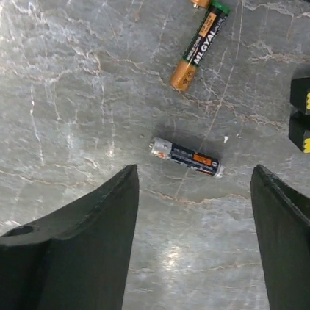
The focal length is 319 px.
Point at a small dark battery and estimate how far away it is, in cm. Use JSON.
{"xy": [187, 157], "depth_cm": 16.8}
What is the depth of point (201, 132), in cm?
17.2
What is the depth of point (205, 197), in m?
0.191
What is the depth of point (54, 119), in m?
0.155
